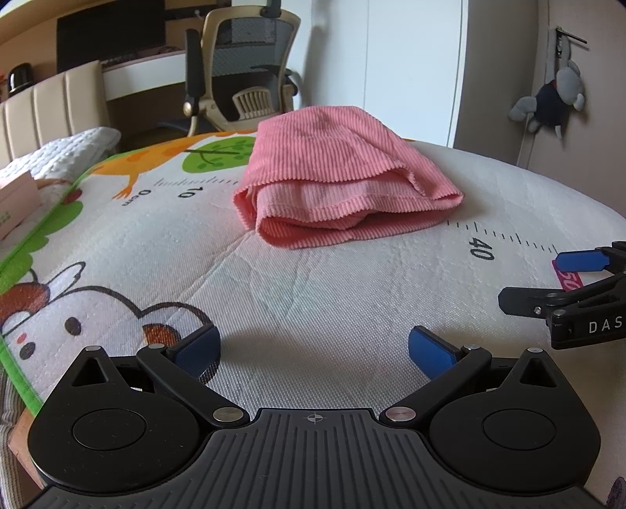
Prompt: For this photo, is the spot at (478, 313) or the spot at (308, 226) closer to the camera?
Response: spot at (478, 313)

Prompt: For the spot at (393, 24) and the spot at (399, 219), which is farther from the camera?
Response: spot at (393, 24)

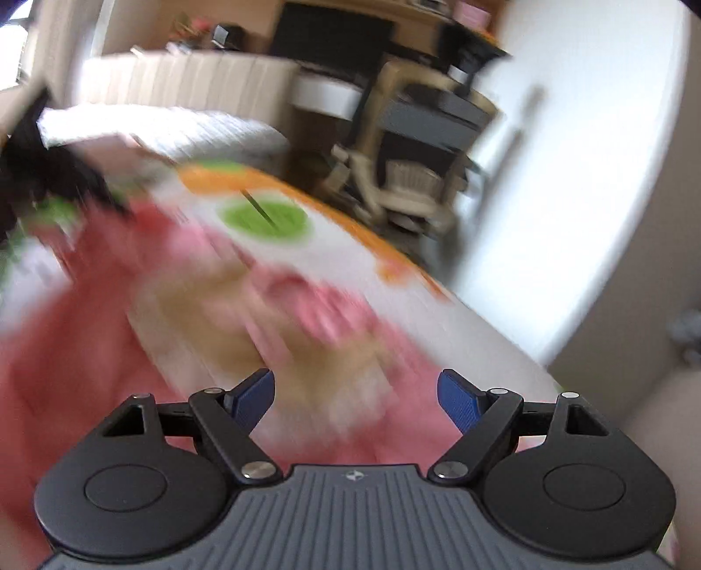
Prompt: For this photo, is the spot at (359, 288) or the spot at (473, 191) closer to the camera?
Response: spot at (359, 288)

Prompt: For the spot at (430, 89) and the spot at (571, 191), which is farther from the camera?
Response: spot at (430, 89)

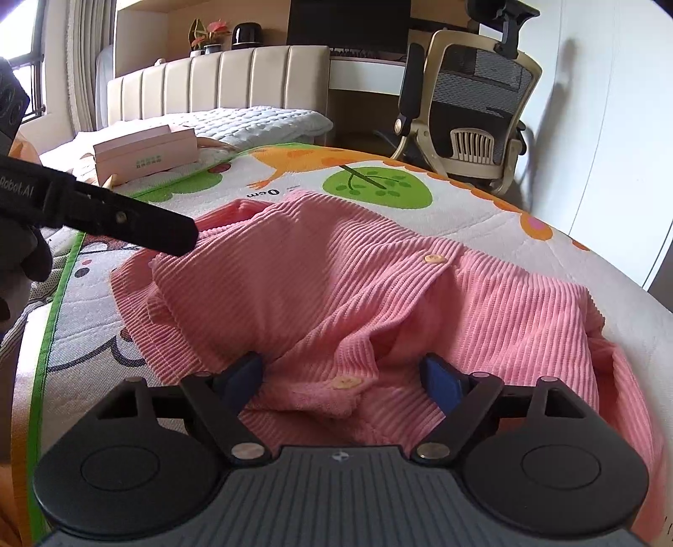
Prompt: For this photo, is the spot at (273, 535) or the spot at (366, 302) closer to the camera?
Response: spot at (273, 535)

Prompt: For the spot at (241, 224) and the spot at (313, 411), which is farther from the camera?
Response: spot at (241, 224)

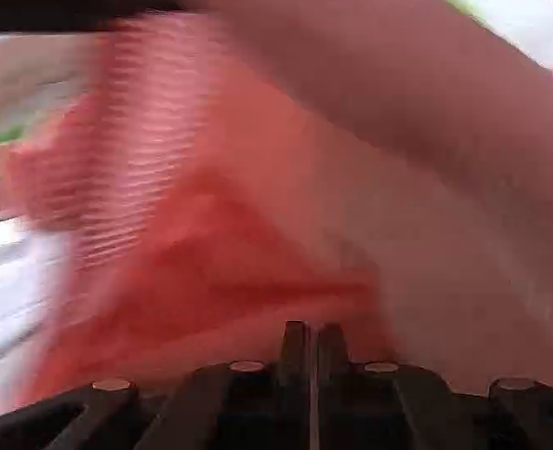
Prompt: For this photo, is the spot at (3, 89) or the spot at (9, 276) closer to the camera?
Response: spot at (9, 276)

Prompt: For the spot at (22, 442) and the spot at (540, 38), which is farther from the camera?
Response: spot at (540, 38)

